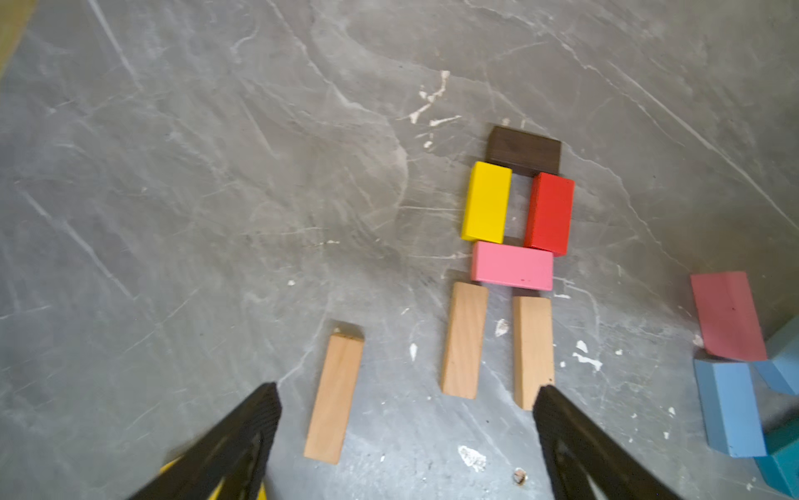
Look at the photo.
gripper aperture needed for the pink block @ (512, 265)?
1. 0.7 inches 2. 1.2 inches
2
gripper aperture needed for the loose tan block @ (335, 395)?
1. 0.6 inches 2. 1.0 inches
2
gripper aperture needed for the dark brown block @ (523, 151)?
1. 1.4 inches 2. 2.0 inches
1
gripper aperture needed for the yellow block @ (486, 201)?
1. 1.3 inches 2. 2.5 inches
1
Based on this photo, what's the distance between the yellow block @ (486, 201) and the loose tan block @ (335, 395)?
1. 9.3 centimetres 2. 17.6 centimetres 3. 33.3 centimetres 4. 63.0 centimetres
2
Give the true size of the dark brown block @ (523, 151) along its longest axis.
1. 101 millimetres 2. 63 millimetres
2
